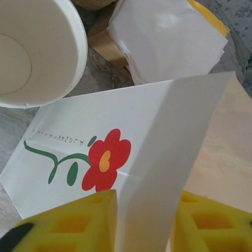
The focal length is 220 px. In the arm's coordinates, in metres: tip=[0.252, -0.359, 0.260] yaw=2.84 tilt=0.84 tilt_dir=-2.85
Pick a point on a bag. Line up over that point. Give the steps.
Bag: pixel (85, 124)
Where the gripper would land: (140, 201)
Gap right in the image ≈ 0.018 m (measured parallel to the ground, though from here the point appears left of the landing spot)
Gap up in the image ≈ 0.030 m
Image right, in the arm's axes = (cos(yaw), sin(yaw)) = (cos(2.84), sin(2.84)) = (-0.955, 0.297)
Image up, in the arm's axes = (-sin(yaw), cos(yaw)) = (-0.297, -0.955)
Move = gap right × image right + gap up × image up = 0.018 × (-0.955, 0.297) + 0.030 × (-0.297, -0.955) = (-0.026, -0.023) m
Target = tip + move = (0.252, -0.359) + (-0.026, -0.023) = (0.226, -0.382) m
Length of the move = √((-0.026)² + (-0.023)²) = 0.035 m
Lined up before the move (within 0.02 m)? 0.035 ≥ 0.02, so no
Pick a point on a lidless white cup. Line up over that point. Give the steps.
Lidless white cup: pixel (7, 41)
Where the gripper would land: (140, 201)
Gap right in the image ≈ -0.014 m
Gap up in the image ≈ 0.112 m
Image right, in the arm's axes = (cos(yaw), sin(yaw)) = (cos(2.84), sin(2.84)) = (-0.955, 0.297)
Image up, in the arm's axes = (-sin(yaw), cos(yaw)) = (-0.297, -0.955)
Move = gap right × image right + gap up × image up = -0.014 × (-0.955, 0.297) + 0.112 × (-0.297, -0.955) = (-0.020, -0.111) m
Target = tip + move = (0.252, -0.359) + (-0.020, -0.111) = (0.232, -0.470) m
Length of the move = √((-0.020)² + (-0.111)²) = 0.113 m
Lined up before the move (within 0.02 m)? 0.113 ≥ 0.02, so no
